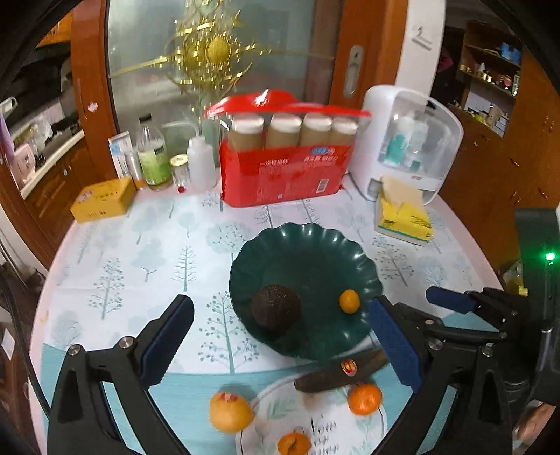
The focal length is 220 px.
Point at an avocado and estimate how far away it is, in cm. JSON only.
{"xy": [275, 312], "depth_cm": 24.9}
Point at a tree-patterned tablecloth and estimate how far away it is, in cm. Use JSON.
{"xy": [140, 245], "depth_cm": 36.2}
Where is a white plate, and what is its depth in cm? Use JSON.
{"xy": [291, 413], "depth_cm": 20.5}
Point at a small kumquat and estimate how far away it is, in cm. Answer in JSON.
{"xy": [349, 302], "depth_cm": 29.0}
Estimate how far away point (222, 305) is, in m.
0.303
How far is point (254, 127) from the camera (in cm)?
31.7
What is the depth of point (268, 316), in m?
0.248
